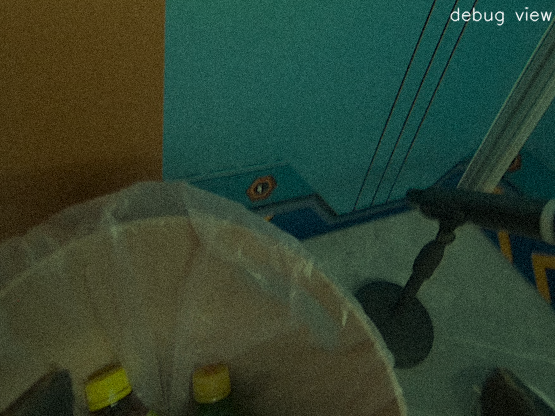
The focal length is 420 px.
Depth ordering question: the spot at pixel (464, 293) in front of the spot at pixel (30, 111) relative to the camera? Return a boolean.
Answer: False
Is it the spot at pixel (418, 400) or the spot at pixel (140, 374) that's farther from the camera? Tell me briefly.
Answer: the spot at pixel (418, 400)
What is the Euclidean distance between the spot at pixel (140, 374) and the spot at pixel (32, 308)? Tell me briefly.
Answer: It's about 11.9 cm.
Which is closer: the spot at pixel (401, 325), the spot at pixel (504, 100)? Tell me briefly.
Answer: I'd say the spot at pixel (401, 325).
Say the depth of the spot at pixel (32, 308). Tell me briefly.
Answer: The camera is 24.4 cm from the spot at pixel (32, 308).
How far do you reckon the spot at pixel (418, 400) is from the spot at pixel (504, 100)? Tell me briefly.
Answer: Best guess: 46.7 cm.
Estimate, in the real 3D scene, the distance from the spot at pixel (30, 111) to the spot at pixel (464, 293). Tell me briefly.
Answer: About 61.9 cm apart.
